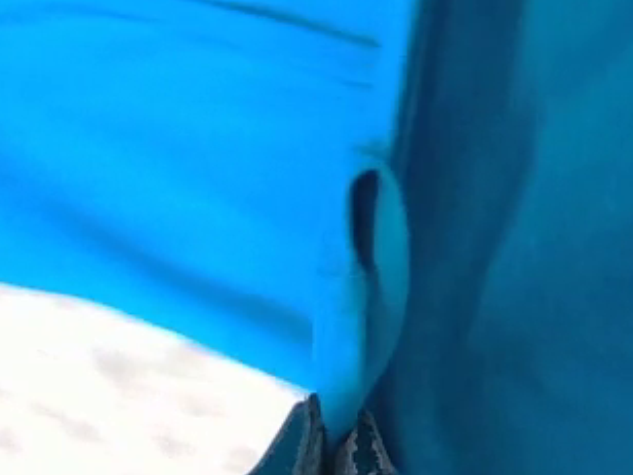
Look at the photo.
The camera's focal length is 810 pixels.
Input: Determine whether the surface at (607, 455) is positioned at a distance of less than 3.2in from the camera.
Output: nope
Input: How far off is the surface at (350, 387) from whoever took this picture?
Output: About 14.2cm.
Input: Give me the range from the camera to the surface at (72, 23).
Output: Somewhere near 25.3cm.
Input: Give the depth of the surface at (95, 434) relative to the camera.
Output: 27.6cm, roughly.
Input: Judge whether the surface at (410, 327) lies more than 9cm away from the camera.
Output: yep
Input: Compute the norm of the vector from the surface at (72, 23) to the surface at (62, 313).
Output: Around 9.4cm, point to point.
